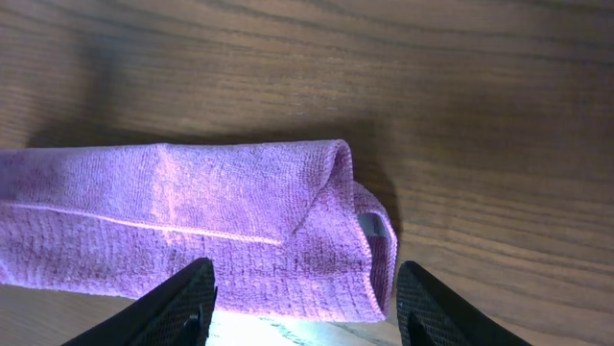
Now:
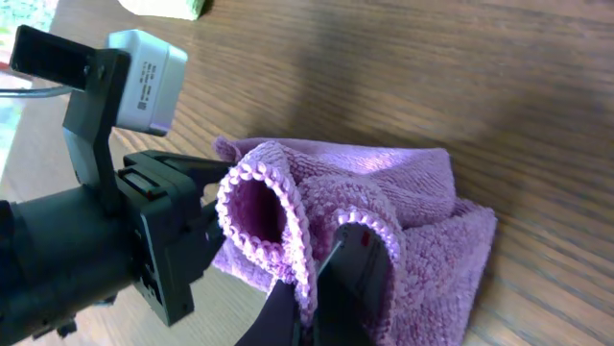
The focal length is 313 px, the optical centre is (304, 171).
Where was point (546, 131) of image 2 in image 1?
[219, 116]
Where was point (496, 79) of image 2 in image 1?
[188, 85]
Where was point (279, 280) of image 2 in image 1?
moved
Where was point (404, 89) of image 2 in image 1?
[135, 101]
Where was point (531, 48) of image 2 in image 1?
[204, 62]
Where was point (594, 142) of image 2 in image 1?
[242, 118]
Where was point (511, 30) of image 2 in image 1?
[192, 50]
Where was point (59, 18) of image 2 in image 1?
out of view
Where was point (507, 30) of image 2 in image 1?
[189, 51]
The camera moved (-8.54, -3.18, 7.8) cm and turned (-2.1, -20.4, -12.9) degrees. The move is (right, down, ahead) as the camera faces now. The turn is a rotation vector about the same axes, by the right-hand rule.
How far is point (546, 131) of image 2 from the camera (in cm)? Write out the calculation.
Match in image 1: (219, 116)
Lens distortion: small
With the camera's turn undone = (219, 116) rotated by (2.1, 20.4, 12.9) degrees = (347, 101)
Parallax in x = 347 - 546 = -199 px
Pixels from centre = 347 - 304 = 43 px
Depth = (focal length × move right - pixels from centre × move ahead) / parallax = (313 × (-8.54) - 43 × 7.8) / (-199) = (-2673.02 - 335.4) / (-199) = -3008.42 / (-199) = 15.1 cm
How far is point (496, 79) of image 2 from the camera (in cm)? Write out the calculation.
Match in image 1: (188, 85)
Lens distortion: small
With the camera's turn undone = (188, 85) rotated by (2.1, 20.4, 12.9) degrees = (325, 67)
Parallax in x = 325 - 496 = -171 px
Pixels from centre = 325 - 304 = 21 px
Depth = (focal length × move right - pixels from centre × move ahead) / parallax = (313 × (-8.54) - 21 × 7.8) / (-171) = (-2673.02 - 163.8) / (-171) = -2836.82 / (-171) = 16.6 cm
